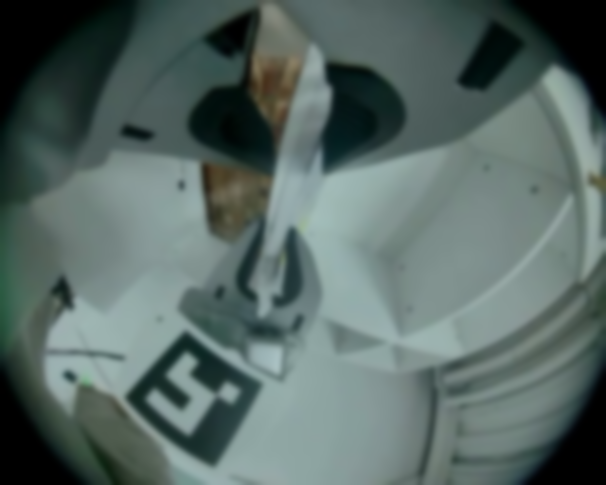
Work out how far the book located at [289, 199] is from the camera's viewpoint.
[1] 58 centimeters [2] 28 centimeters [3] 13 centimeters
3

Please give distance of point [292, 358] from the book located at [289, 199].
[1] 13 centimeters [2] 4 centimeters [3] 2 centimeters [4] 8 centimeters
1

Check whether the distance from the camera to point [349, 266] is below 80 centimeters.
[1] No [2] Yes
2

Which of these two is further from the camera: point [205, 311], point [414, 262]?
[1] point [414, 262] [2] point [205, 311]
1

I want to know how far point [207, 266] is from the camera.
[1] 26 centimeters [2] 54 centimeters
2

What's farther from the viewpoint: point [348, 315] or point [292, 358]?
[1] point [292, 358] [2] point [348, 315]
2

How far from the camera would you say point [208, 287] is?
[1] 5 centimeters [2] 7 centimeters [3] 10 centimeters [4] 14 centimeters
3

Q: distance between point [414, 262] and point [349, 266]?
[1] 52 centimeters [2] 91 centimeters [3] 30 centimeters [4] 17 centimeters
4

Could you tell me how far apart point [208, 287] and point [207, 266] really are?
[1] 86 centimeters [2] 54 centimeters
2

